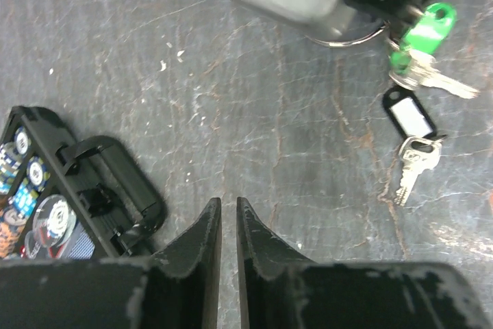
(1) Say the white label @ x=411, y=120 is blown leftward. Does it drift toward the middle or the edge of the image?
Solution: The middle
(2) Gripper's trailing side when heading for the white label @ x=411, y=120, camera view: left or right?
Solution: Left
